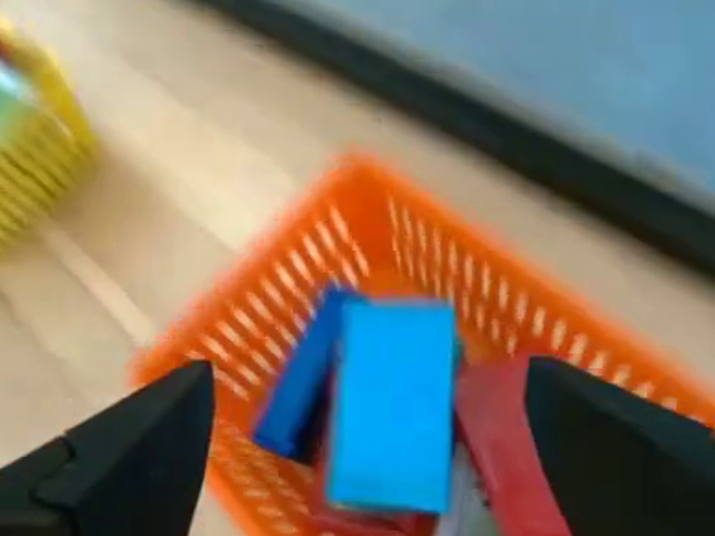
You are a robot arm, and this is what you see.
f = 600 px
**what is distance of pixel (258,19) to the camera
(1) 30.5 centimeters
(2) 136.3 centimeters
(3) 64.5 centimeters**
1

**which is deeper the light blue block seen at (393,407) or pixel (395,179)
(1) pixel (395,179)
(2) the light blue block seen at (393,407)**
1

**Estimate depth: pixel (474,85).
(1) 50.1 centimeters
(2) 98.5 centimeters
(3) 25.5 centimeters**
3

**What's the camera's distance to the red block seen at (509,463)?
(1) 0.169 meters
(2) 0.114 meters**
1

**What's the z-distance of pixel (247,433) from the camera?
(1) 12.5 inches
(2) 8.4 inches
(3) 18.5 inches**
2

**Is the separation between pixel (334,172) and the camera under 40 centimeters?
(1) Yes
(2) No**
1

